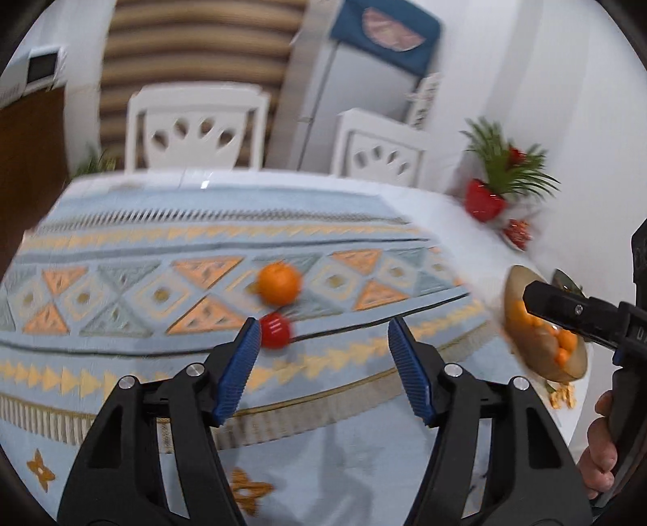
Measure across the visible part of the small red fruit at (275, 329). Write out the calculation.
True size: about 3.4 cm
Edge pixels: (275, 311), (277, 349)
Size in pixels = sqrt((277 - 275)^2 + (349 - 311)^2) = 38 px
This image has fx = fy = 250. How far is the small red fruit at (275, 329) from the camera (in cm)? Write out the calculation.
Depth = focal length * true size / size in pixels = 250 * 3.4 / 38 = 22.4 cm
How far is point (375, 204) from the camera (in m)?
0.526
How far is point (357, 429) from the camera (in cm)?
17.8
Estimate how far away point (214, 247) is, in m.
0.283
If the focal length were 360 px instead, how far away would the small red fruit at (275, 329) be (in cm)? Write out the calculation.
Depth = focal length * true size / size in pixels = 360 * 3.4 / 38 = 32.2 cm
